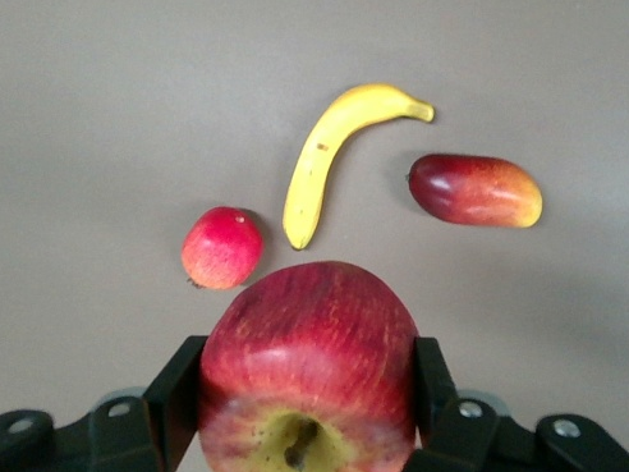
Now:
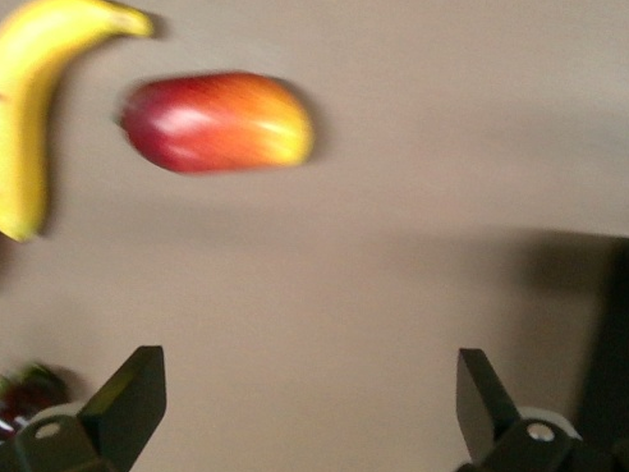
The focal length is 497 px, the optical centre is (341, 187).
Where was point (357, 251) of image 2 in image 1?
[547, 295]
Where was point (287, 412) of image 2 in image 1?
hidden
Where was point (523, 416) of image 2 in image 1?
on the gripper
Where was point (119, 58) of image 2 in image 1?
[397, 131]
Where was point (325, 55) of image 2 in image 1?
[549, 155]
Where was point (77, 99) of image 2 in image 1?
[358, 154]
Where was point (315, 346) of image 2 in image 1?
[501, 361]
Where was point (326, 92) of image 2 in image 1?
[545, 180]
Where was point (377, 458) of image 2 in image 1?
hidden
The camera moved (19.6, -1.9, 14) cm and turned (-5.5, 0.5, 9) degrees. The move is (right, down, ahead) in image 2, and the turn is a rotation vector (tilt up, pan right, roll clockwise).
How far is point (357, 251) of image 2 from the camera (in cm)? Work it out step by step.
In image 1: (547, 295)
Lens distortion: small
Without the rotation = (547, 295) rotated by (5.5, -0.5, -9) degrees = (550, 213)
Disparity in x = 550 - 357 = 193 px
Pixels from centre = 550 - 341 = 209 px
Depth = (focal length * move right - pixels from centre * move ahead) / disparity = (497 * 19.6 - 209 * 14) / 193 = (9741.2 - 2926) / 193 = 6815.2 / 193 = 35.3 cm
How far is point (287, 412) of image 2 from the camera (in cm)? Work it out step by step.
In image 1: hidden, so can't triangulate
Depth by eye ~ 38.1 cm
